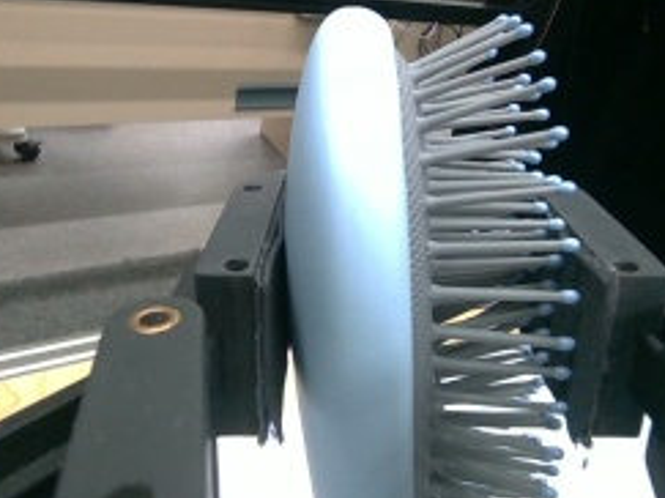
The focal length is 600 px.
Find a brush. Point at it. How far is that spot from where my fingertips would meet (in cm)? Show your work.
Where the fingertips would meet: pixel (393, 225), depth ≈ 11.4 cm
Brush: pixel (403, 452), depth ≈ 7.4 cm
Forward = object depth - fingertip depth = 7.4 - 11.4 = -4.0 cm
Right of the fingertips ≈ -0.2 cm
Down from the fingertips ≈ 2.6 cm
Distance = √(forward² + right² + down²) = √((-4.0)² + (-0.2)² + 2.6²) = 4.8 cm
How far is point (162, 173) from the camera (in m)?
1.775
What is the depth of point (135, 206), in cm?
160.6
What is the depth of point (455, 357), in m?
0.084
